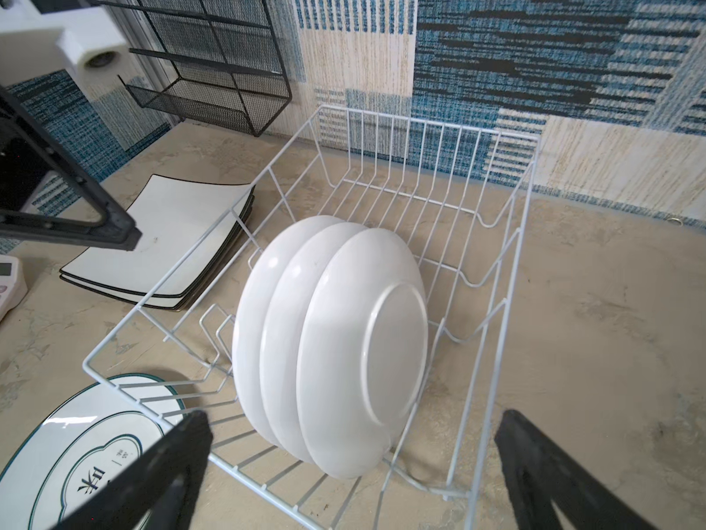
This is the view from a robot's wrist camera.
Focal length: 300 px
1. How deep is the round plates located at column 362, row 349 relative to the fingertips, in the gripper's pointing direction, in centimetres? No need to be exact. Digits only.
11
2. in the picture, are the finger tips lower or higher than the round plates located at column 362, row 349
lower
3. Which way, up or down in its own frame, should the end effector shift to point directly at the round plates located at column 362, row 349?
down
